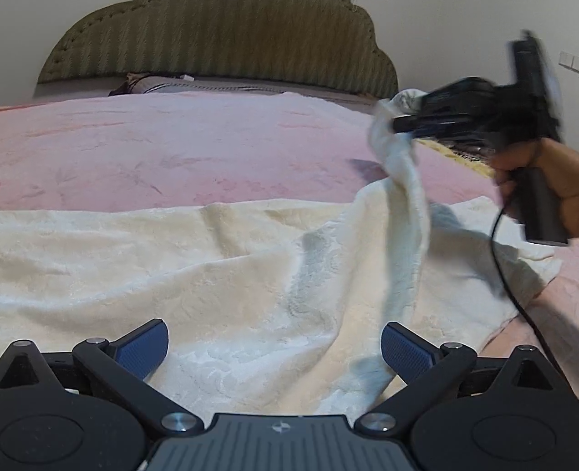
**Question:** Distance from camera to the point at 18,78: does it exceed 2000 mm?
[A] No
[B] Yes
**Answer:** A

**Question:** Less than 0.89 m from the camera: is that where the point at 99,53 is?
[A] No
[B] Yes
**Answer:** A

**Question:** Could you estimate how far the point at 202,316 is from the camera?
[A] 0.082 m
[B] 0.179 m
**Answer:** B

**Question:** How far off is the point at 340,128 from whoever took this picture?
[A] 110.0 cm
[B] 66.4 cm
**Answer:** B

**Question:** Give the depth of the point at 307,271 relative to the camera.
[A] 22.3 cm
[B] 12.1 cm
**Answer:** A

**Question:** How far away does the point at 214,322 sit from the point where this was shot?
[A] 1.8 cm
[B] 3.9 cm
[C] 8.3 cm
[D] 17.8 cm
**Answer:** D

